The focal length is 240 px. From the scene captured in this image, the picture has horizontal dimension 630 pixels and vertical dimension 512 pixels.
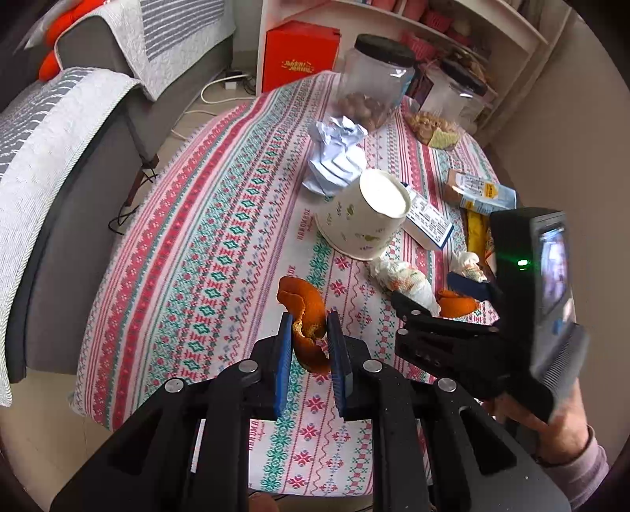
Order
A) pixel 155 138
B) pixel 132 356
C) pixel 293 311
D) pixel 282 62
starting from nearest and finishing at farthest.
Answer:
pixel 293 311, pixel 132 356, pixel 155 138, pixel 282 62

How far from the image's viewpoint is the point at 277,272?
0.235m

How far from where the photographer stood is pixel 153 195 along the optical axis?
0.243m

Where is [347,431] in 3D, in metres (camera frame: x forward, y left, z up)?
(0.183, -0.034, -0.159)

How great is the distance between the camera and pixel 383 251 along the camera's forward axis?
0.248 meters

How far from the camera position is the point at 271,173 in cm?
28.6

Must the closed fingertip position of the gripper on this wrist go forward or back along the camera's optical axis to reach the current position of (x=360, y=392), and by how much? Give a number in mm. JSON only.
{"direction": "back", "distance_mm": 59}

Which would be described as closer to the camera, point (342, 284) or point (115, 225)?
point (342, 284)

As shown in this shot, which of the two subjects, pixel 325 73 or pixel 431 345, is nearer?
pixel 431 345

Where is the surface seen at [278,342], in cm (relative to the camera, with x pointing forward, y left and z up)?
(9.5, 1.3, -3.4)

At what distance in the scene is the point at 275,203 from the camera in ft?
0.876

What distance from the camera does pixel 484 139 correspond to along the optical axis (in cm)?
77.3

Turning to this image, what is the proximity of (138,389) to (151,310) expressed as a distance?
0.268 feet

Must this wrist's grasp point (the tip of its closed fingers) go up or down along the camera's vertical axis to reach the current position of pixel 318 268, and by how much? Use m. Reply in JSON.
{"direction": "up", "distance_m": 0.027}

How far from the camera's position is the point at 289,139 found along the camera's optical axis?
320mm

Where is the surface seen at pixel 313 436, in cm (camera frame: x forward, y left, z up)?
(17.7, -0.3, -16.0)

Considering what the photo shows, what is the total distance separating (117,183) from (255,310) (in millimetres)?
499

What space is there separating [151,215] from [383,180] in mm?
251

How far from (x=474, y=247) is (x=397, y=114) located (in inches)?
12.05

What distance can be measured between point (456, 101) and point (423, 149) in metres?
0.116

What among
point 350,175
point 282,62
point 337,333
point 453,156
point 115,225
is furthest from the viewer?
point 282,62

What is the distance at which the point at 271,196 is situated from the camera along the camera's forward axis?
271 millimetres

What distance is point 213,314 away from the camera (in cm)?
20.8

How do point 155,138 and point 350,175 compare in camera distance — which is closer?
point 350,175

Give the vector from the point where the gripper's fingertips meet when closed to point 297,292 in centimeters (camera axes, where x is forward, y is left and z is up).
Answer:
(0.8, 0.7, 1.6)

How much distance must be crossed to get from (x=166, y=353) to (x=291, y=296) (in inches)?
5.70

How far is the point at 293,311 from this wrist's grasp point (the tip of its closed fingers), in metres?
0.011
